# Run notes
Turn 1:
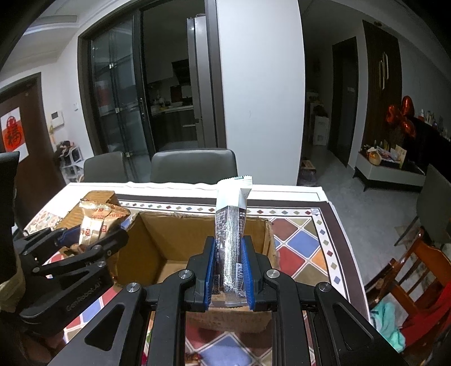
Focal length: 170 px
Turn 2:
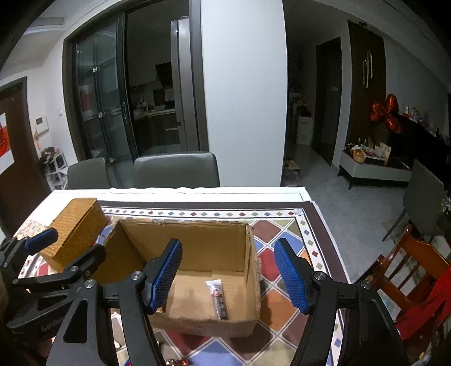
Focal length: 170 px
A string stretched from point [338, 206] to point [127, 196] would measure 1.9 m.
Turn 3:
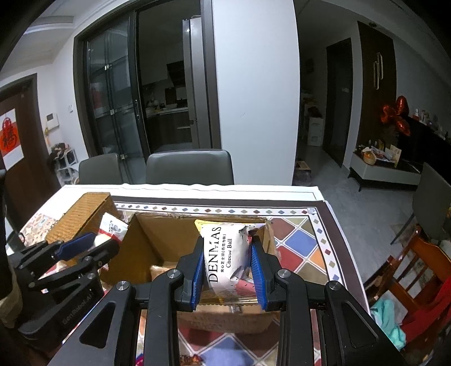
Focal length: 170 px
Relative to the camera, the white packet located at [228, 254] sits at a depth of 0.1 m.
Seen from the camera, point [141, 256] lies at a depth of 0.3 m.
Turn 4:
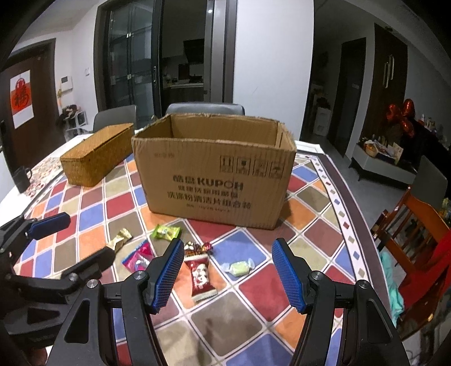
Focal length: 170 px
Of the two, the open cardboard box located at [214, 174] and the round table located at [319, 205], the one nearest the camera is the open cardboard box.
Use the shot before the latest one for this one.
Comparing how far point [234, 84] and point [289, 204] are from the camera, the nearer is point [289, 204].
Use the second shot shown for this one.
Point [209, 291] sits 0.3 m from the camera.
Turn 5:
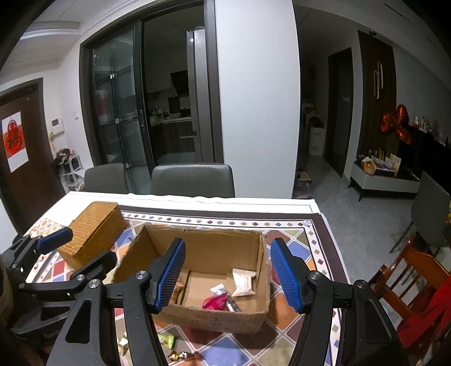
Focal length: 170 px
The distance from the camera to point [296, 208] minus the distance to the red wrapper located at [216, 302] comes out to 0.3 m.
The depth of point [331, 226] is 1.5 m.
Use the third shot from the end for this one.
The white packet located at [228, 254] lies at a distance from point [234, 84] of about 1.2 m.
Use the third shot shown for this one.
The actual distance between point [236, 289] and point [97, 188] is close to 0.9 m.
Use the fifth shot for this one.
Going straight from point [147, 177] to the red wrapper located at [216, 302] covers 1.7 m.
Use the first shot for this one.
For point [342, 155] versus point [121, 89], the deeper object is point [342, 155].
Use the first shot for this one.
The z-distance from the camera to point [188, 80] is 2.9 m.
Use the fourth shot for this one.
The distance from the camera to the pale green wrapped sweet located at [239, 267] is 0.2 m.
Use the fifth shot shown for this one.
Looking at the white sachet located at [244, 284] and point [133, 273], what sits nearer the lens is point [133, 273].
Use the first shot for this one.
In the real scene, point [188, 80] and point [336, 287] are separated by 3.8 m, point to point.
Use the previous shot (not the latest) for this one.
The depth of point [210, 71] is 1.3 m.
